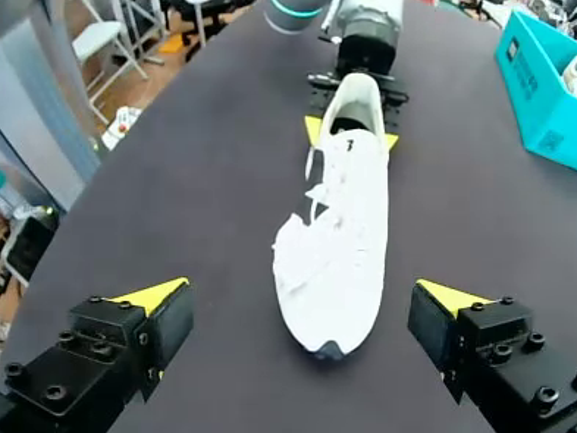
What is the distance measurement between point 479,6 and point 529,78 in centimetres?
291.0

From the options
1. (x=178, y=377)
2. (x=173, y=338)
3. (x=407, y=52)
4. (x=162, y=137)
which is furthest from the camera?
(x=407, y=52)

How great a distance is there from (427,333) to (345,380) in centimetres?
21.8

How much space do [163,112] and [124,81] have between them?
1635 mm

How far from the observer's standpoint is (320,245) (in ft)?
0.873

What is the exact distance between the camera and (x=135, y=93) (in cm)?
159.6

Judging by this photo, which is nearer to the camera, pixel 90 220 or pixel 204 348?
pixel 204 348

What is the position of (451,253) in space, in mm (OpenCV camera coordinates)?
(195, 50, 336)

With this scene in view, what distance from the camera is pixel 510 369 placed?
5.1 centimetres

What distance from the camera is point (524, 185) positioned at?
1.255ft

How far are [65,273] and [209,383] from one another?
22.5 cm

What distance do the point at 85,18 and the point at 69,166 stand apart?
1.525 meters

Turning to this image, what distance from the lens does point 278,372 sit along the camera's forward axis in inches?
10.94

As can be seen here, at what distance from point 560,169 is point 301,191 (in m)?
0.479

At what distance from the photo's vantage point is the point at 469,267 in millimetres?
325

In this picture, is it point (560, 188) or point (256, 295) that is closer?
point (256, 295)

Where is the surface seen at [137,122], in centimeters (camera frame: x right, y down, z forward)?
(-24.6, -14.3, 43.9)

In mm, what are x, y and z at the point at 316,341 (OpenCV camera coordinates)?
(22, 106, 245)

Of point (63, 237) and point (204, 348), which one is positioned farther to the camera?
point (63, 237)

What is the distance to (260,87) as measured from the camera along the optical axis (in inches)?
18.79

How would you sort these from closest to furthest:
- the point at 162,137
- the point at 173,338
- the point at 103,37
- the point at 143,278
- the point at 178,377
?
the point at 173,338
the point at 178,377
the point at 143,278
the point at 162,137
the point at 103,37

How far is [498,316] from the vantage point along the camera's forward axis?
66mm

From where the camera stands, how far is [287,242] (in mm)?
288
